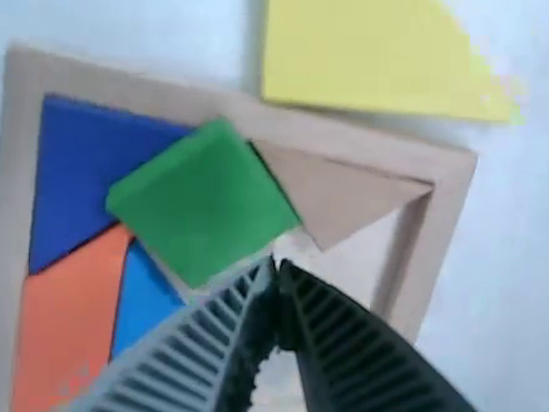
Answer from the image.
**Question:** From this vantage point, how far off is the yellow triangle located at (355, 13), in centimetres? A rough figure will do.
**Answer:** 13

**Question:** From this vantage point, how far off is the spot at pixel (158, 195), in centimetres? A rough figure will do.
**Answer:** 14

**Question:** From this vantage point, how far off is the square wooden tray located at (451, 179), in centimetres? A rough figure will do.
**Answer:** 14

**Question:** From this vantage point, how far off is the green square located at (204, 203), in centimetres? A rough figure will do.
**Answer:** 14

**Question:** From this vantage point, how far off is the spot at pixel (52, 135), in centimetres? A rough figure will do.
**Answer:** 14

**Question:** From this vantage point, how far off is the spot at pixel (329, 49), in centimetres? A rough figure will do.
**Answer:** 13

